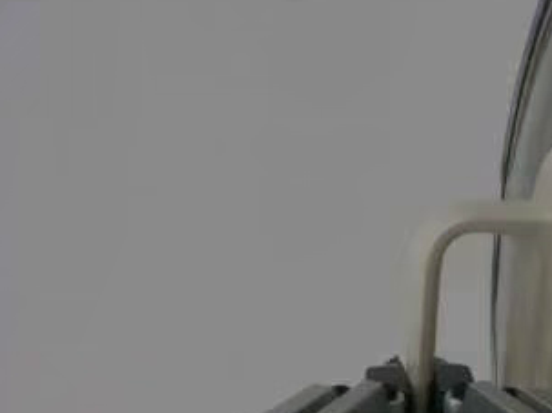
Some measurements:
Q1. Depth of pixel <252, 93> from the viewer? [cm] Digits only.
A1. 48.2

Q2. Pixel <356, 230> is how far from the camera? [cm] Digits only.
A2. 50.3

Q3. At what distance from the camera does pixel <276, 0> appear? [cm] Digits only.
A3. 46.5

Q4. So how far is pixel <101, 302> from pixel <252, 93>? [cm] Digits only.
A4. 21.8

